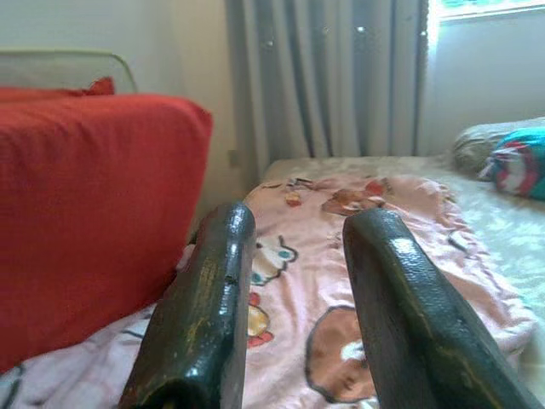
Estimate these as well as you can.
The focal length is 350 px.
[request] how far behind point (350, 253), depth-wise, is point (155, 151) in millimeters? Tell me briefly.
[reply] Just about 435 mm.
[request] How far is point (163, 123) from where the picture was taken in millimeters? Tell me briefly.
[reply] Close to 543 mm.
[request] What's the straight distance from point (163, 123) over to point (155, 151) in millimeters? Tell me briefly.
[reply] Best guess: 46 mm.
[request] Tell me how far it is between point (343, 371) and point (142, 154). [millimeters] Tell me briefly.
[reply] Around 440 mm.
